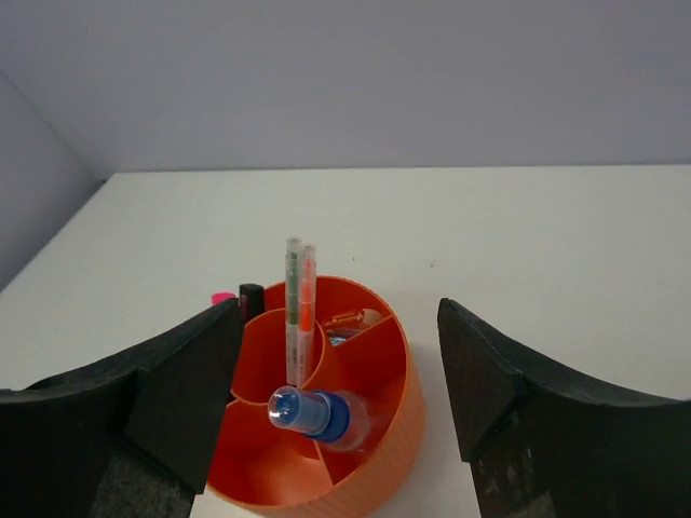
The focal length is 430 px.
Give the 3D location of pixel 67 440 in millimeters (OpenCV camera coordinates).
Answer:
(-42, 27, 61)

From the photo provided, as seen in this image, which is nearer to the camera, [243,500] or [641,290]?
[243,500]

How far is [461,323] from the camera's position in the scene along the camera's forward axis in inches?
4.59

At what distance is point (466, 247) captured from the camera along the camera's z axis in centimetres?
40.5

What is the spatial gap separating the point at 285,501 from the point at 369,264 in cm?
21.9

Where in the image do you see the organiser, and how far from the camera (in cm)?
(373, 452), 21.2 cm

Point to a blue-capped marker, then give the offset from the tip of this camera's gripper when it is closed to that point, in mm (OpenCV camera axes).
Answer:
(316, 414), offset (-12, 53, 44)

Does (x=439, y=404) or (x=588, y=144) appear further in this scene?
(x=588, y=144)

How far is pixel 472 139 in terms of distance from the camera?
449mm

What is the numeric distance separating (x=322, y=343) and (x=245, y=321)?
63 millimetres

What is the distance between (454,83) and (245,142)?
0.923 ft

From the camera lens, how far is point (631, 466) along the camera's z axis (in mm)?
49

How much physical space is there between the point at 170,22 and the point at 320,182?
0.775ft

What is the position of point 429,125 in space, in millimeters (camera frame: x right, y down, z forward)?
(79, -139, 452)

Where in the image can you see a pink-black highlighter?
(253,299)

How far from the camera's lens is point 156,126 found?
58.2cm

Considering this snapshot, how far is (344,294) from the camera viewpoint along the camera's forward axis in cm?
29.3

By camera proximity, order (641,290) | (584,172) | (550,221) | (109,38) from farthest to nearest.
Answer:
(109,38) → (584,172) → (550,221) → (641,290)

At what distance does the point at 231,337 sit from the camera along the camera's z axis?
13.7 centimetres

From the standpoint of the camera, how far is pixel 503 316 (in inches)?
13.68
